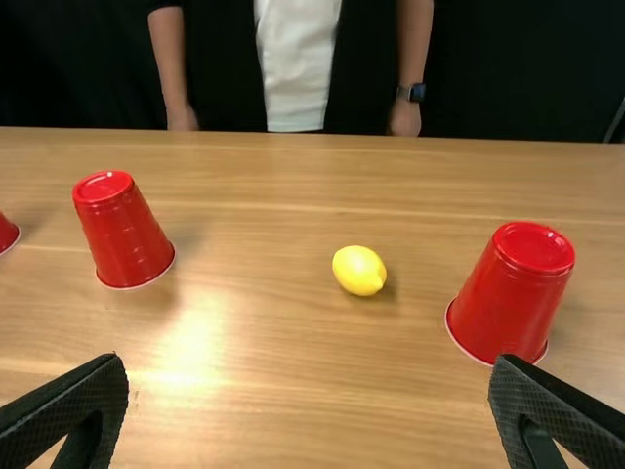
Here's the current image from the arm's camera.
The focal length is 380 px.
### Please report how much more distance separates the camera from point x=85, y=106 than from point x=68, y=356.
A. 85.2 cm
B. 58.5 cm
B

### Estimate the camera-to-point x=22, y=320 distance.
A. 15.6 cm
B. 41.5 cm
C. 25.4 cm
B

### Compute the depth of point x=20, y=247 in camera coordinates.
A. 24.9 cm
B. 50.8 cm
B

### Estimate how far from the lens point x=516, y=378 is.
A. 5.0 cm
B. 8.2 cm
B

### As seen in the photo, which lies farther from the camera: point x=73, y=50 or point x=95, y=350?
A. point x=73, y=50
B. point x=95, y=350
A

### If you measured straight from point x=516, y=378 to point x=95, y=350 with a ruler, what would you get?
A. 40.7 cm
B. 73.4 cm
A

